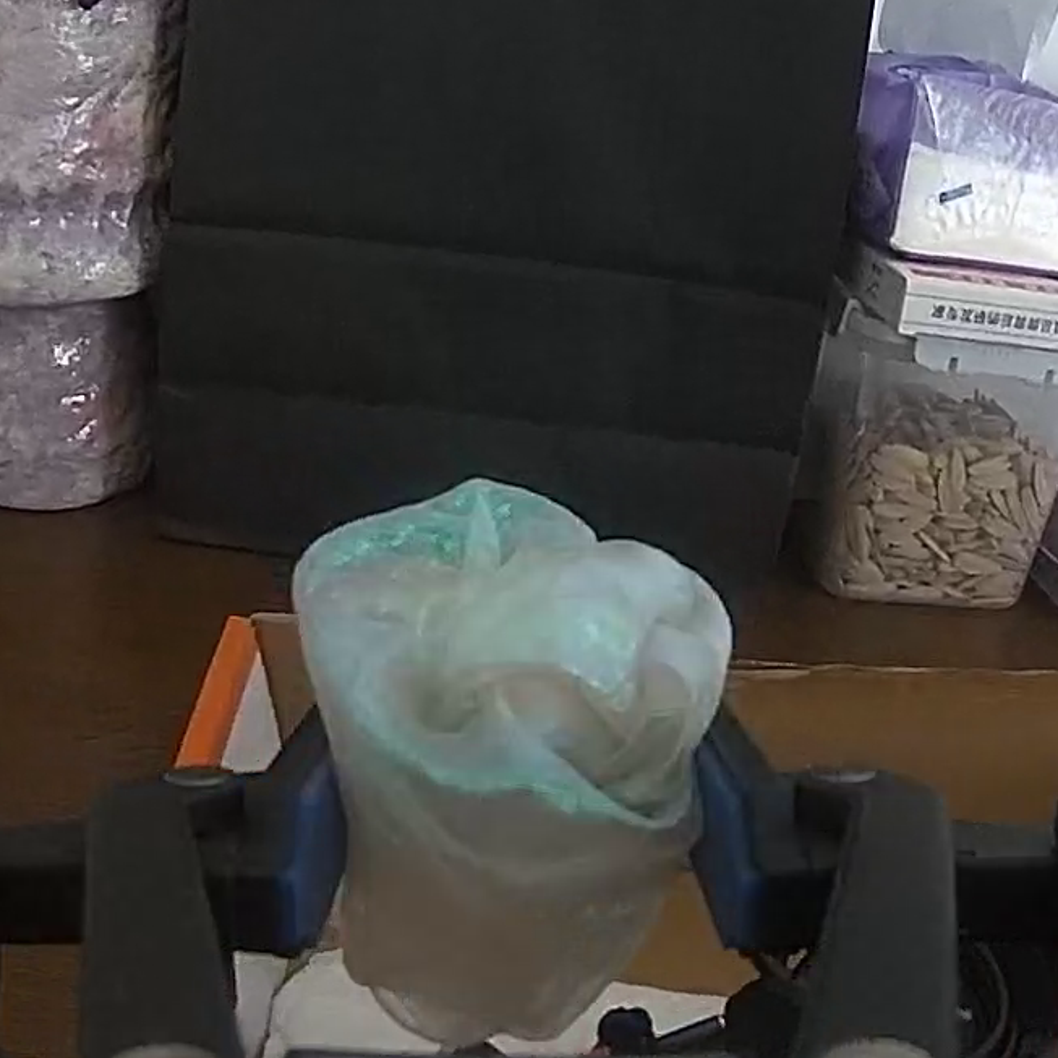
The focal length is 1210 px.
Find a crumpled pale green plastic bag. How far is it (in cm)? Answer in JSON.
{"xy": [517, 739], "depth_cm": 11.9}
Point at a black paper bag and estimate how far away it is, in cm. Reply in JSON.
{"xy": [533, 123], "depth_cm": 43.6}
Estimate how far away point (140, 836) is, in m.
0.090
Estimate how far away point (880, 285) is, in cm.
43.3
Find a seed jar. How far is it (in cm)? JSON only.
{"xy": [938, 504], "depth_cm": 47.6}
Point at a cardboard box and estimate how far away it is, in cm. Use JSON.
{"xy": [1019, 723], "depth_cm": 31.1}
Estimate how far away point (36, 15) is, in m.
0.401
